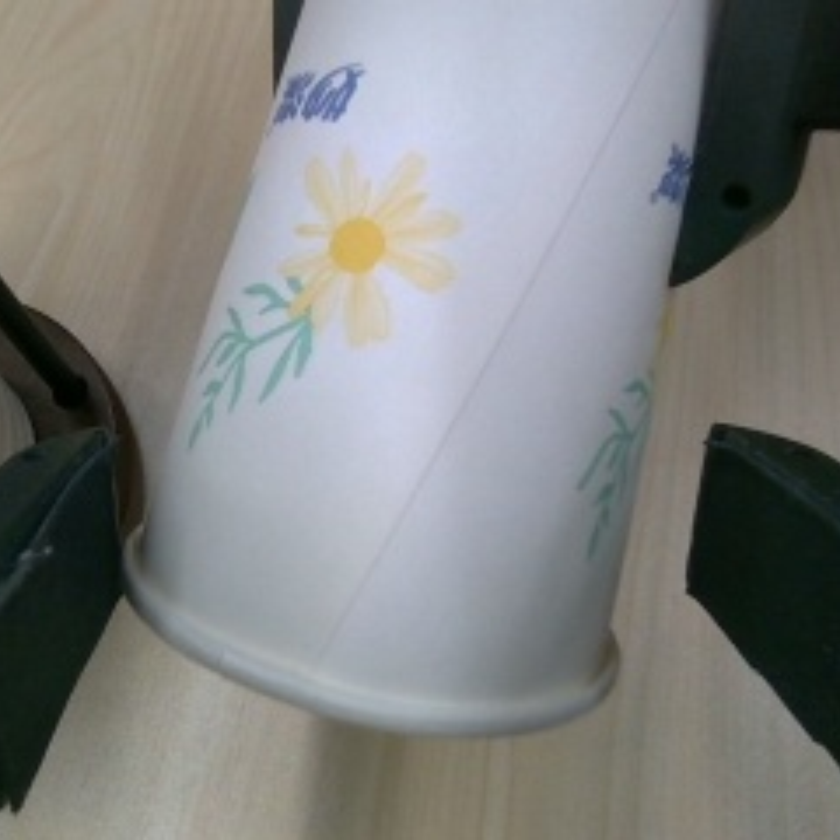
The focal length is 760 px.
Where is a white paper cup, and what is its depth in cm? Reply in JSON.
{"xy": [376, 558], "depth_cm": 7.4}
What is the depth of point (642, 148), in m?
0.08
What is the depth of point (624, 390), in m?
0.08
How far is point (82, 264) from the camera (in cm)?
21.7
